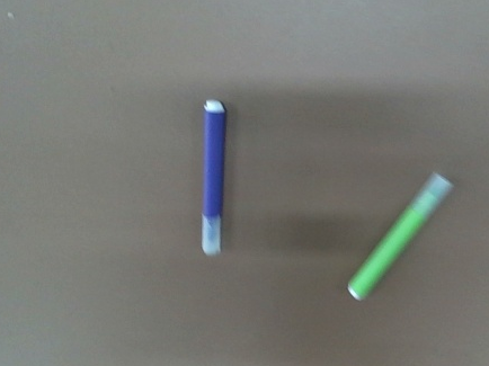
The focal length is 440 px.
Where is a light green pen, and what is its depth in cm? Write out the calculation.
Pixel: (437, 187)
Edge pixels: (353, 295), (444, 178)
Size in pixels = sqrt((444 - 353)^2 + (295 - 178)^2) = 148 px
Physical size ≈ 13.2 cm
Depth = focal length * physical size / size in pixels = 440 * 13.2 / 148 = 39.2 cm
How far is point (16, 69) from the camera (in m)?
0.35
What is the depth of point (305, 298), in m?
0.42
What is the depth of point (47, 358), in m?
0.48
